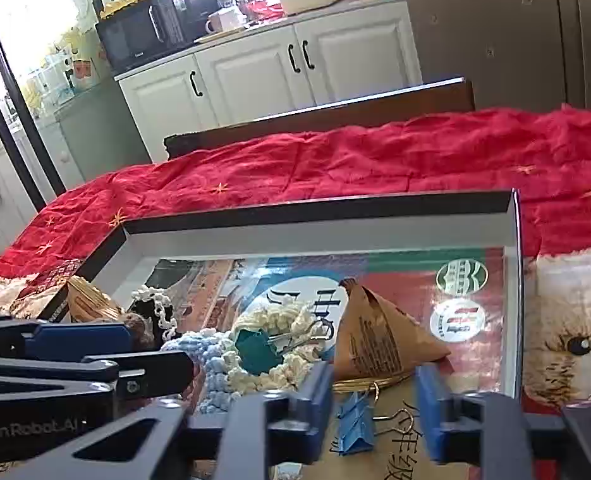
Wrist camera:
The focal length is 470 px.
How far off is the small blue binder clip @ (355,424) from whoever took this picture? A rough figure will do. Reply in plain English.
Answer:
The distance between the lens and the small blue binder clip @ (355,424) is 19 cm.
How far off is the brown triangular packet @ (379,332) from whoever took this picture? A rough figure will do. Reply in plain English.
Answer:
The distance between the lens and the brown triangular packet @ (379,332) is 20 cm.
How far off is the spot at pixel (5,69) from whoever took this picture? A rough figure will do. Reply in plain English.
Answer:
The distance between the lens and the spot at pixel (5,69) is 150 cm.
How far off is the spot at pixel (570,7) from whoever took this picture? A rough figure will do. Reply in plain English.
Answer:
The distance between the lens and the spot at pixel (570,7) is 93 cm.
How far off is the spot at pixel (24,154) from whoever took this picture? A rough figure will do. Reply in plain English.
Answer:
The distance between the lens and the spot at pixel (24,154) is 170 cm.
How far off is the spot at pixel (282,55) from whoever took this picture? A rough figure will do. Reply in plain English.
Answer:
The distance between the lens and the spot at pixel (282,55) is 166 cm.
